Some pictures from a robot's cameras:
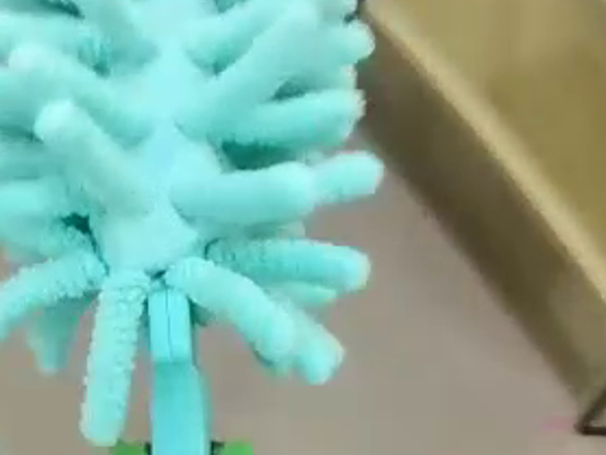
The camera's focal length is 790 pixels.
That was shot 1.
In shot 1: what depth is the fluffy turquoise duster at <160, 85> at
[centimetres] Estimated at 11.4 cm.
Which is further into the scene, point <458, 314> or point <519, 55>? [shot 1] Point <458, 314> is farther.
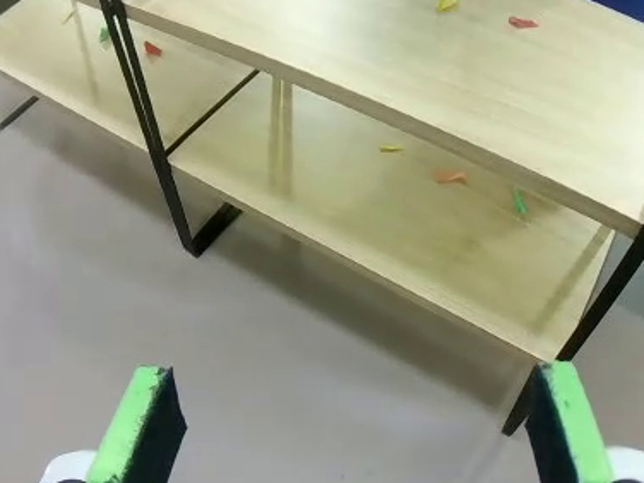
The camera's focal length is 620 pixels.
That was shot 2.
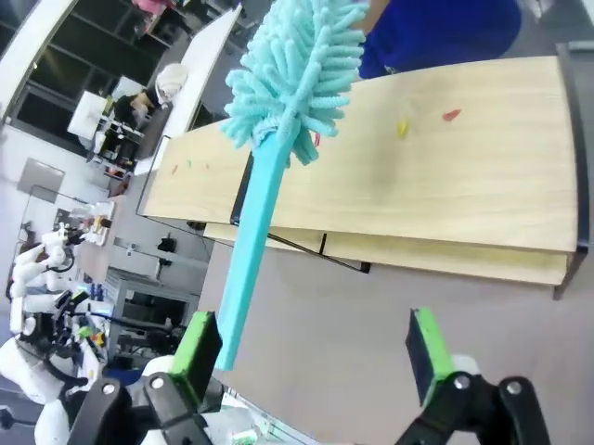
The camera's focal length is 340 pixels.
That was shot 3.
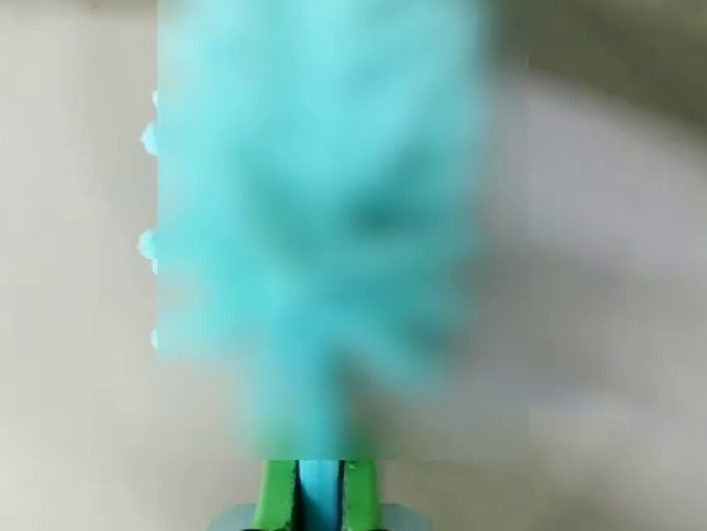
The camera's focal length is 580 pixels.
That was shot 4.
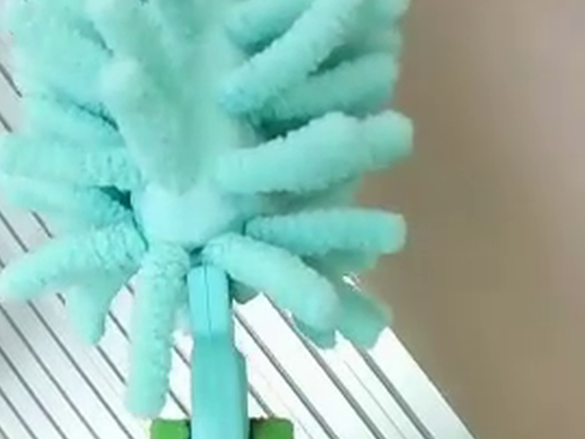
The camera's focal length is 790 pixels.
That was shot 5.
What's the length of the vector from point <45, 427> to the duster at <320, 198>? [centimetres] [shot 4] I'd say 17.3 cm.
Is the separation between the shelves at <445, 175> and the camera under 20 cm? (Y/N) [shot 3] N.
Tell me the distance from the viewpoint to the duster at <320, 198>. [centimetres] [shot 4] 11.1 cm.
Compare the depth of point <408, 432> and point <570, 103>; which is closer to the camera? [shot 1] Pretty sure it's point <570, 103>.
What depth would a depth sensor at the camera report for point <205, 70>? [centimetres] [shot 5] 11.5 cm.
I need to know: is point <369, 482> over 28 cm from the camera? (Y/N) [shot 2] Y.
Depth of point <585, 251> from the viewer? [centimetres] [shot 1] It's roughly 52.9 cm from the lens.
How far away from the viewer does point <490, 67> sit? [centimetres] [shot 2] Somewhere near 36.9 cm.
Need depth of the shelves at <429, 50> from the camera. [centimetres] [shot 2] That's 37.9 cm.
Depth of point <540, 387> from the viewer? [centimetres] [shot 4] Looks like 16.2 cm.
